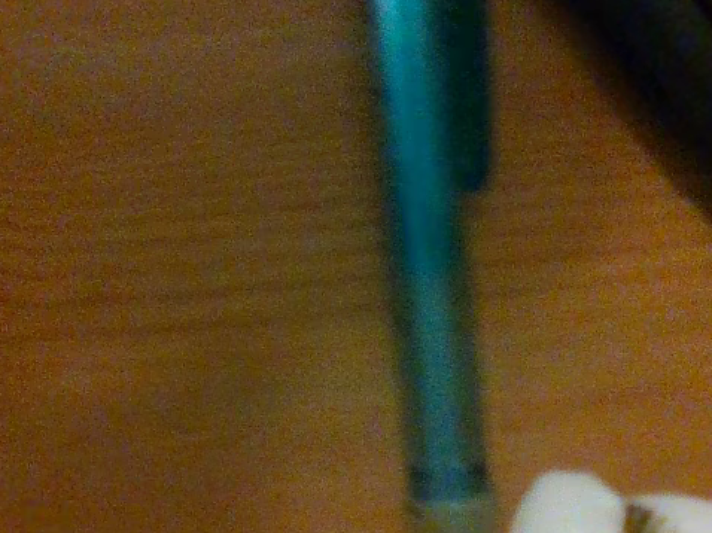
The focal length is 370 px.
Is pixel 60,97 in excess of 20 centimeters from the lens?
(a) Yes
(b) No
(b) No
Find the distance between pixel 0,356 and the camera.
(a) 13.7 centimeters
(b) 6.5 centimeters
(b) 6.5 centimeters
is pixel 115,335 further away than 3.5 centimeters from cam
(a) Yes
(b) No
(a) Yes
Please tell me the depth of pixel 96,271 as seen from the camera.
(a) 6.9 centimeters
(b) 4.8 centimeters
(a) 6.9 centimeters
